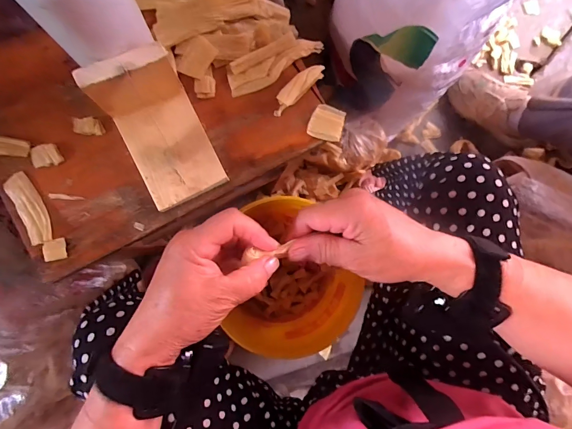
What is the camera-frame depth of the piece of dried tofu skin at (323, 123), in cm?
38.4
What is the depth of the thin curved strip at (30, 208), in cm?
34.8
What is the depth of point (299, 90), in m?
0.379
